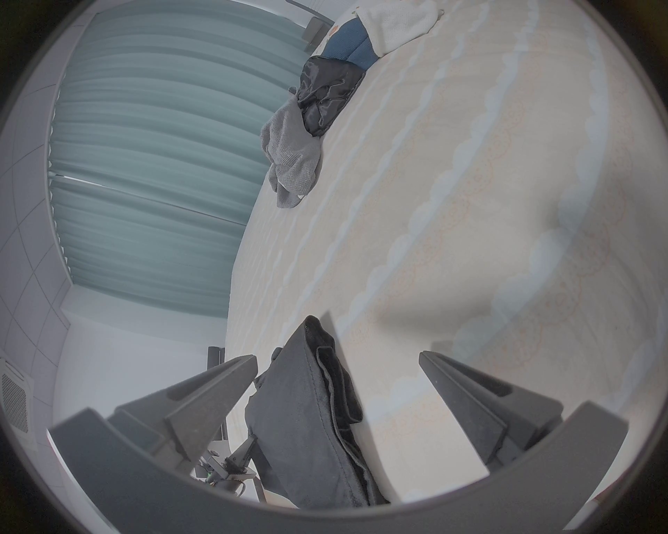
Find the depth of the surface at (x=244, y=311). Round it.
Answer: 59 cm
Let me check the distance from the surface at (x=172, y=285) to the surface at (x=254, y=315). Round it.
Answer: 213 cm
Which is nearer to us in this shot, the surface at (x=254, y=315) or the surface at (x=328, y=246)?
Answer: the surface at (x=328, y=246)
Is the surface at (x=470, y=166) more than 5.6 cm from where the picture was taken? (Y/N)
Answer: Y
How far does the surface at (x=265, y=327) lie from the point of view of this shot? Round it.
Answer: 35 cm
How far into the scene is the surface at (x=379, y=415), counting from the camera? Round it.
Answer: 11 cm
How far from the camera would you say the surface at (x=172, y=285) is? Round it.
Answer: 171 cm
